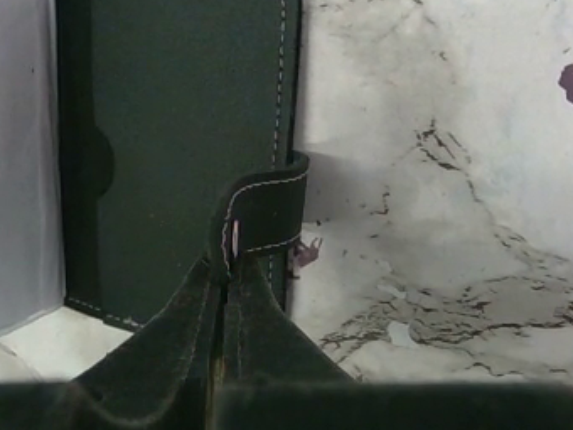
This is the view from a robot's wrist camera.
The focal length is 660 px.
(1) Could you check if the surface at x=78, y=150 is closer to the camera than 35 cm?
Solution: yes
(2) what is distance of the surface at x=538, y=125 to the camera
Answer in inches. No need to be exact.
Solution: 6 in or so.
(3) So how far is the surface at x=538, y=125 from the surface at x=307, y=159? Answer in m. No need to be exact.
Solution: ~0.05 m
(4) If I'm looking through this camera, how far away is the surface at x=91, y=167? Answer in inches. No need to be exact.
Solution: It's 8 in away.
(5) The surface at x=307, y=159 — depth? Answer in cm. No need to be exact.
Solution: The camera is 17 cm from the surface at x=307, y=159.
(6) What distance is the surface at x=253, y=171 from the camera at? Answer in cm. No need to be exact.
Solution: Depth: 17 cm.
